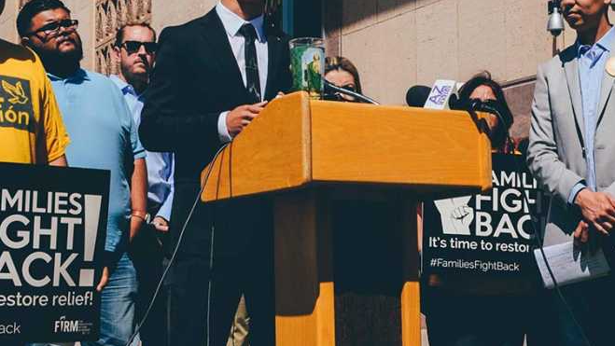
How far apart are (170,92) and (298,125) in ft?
3.17

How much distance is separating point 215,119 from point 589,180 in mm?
2042

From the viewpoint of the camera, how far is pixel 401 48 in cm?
1127

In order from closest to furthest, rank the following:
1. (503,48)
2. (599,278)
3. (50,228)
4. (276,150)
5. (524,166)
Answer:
1. (276,150)
2. (50,228)
3. (599,278)
4. (524,166)
5. (503,48)

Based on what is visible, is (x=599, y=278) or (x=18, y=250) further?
(x=599, y=278)

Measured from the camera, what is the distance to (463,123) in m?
2.89

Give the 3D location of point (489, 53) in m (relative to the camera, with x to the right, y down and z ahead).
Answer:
(1.83, -1.20, 10.11)

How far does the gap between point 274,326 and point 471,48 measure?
7529 millimetres

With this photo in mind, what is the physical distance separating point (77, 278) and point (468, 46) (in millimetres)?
7646

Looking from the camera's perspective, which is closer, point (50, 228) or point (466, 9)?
point (50, 228)

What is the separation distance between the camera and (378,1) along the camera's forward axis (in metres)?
11.7

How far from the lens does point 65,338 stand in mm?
3251

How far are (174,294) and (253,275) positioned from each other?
28cm

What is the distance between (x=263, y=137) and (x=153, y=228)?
2.68m

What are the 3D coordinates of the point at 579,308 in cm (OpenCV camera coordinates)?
(126, 63, 464)

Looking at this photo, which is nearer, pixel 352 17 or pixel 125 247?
pixel 125 247

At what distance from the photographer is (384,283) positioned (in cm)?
298

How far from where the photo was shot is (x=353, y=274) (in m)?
3.00

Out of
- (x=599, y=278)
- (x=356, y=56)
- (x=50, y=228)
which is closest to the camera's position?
(x=50, y=228)

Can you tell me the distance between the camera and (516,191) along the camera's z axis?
541 cm

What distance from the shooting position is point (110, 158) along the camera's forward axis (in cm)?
502

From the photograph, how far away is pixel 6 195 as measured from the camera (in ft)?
10.3

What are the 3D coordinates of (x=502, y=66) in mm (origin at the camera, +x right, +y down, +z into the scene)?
(1927, -1051, 9916)
